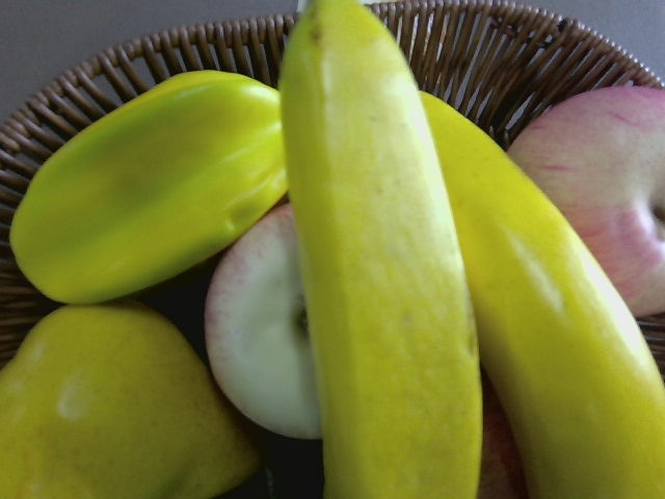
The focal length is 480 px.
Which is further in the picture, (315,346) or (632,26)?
(632,26)

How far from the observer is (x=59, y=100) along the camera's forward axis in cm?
16.8

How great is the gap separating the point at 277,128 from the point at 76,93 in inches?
3.02

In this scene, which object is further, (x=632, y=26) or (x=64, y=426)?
(x=632, y=26)

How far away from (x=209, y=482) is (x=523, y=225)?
4.95 inches

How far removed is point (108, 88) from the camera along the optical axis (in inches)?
6.84

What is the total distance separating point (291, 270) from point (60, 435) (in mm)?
74

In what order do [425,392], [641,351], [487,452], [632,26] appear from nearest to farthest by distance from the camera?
[425,392] < [641,351] < [487,452] < [632,26]

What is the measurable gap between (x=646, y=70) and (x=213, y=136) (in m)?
0.177

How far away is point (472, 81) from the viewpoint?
8.30 inches

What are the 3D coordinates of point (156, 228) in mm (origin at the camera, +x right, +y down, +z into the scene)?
(-53, -6, 143)

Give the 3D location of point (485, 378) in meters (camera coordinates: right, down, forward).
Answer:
(0.044, 0.038, 0.140)

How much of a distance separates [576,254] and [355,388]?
0.074 meters

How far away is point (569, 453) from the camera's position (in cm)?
12.1

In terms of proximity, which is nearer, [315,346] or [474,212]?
[315,346]

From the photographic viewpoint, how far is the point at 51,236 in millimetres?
143

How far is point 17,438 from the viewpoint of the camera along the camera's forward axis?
0.125 m

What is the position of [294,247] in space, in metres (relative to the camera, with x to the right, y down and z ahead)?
(-0.011, 0.000, 0.139)

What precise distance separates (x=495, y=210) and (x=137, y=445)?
120 mm

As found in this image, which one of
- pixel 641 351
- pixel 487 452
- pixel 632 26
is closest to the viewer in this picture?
pixel 641 351

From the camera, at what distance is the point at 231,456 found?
0.160 meters

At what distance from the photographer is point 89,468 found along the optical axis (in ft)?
0.415

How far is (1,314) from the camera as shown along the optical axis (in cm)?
17.3
